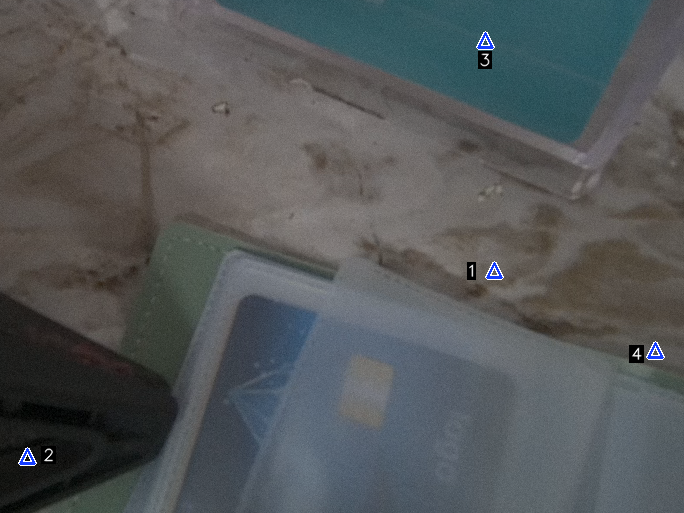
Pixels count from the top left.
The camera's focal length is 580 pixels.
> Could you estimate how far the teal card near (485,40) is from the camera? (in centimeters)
11.7 centimetres
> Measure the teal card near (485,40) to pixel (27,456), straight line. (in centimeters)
11.0 centimetres
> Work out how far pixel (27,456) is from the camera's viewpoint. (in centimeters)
9.5 centimetres
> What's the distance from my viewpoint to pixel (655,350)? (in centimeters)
11.9 centimetres
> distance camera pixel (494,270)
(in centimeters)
12.4 centimetres
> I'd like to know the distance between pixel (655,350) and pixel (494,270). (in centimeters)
3.4 centimetres
